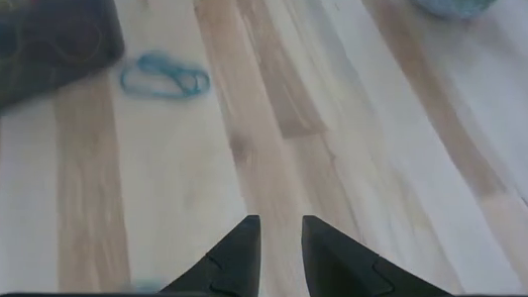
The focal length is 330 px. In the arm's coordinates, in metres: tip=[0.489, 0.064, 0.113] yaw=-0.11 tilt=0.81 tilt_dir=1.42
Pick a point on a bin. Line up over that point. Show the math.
Bin: at (18, 41)
Where the gripper would land: (258, 278)
Gap right in the picture ≈ -0.173 m
Gap up in the picture ≈ 0.150 m
Picture right, in the arm's axes = (cos(yaw), sin(yaw)) = (cos(-0.11), sin(-0.11)) = (0.994, -0.110)
Picture up, in the arm's axes = (-sin(yaw), cos(yaw)) = (0.110, 0.994)
Move = gap right × picture right + gap up × picture up = -0.173 × (0.994, -0.110) + 0.150 × (0.110, 0.994) = (-0.155, 0.168) m
Target = tip + move = (0.489, 0.064) + (-0.155, 0.168) = (0.334, 0.232) m
Distance to move = √((-0.155)² + 0.168²) = 0.229 m
Lined up before the move (within 0.02 m)? 0.229 ≥ 0.02, so no
